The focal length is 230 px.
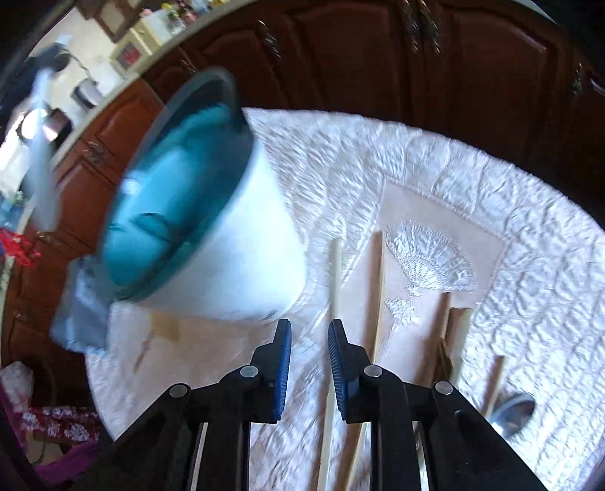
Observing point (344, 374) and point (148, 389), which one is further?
point (148, 389)

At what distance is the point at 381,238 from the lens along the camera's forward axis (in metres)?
0.155

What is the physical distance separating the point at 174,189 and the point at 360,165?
129 mm

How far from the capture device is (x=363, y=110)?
0.570 m

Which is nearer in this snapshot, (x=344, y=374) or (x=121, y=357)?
(x=344, y=374)

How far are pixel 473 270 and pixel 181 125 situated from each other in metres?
0.206

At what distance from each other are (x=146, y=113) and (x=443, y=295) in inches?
51.27

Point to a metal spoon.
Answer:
(516, 412)

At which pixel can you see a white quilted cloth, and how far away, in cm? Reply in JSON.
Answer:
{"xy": [435, 159], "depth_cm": 12.4}

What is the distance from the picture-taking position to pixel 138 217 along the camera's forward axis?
4.60 inches

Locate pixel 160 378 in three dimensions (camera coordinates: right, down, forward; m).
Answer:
(-0.137, 0.104, 0.173)

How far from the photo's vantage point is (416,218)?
14.2 centimetres

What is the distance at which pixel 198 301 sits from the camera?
8.1 cm

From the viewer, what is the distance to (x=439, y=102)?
1.366 feet

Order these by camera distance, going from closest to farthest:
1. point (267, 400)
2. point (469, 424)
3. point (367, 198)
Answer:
1. point (469, 424)
2. point (267, 400)
3. point (367, 198)

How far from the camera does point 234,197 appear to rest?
6.1 cm

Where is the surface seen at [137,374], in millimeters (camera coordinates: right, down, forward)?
(-179, 113, 183)

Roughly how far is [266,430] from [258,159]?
0.160 metres

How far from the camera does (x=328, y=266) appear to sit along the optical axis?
0.164 m
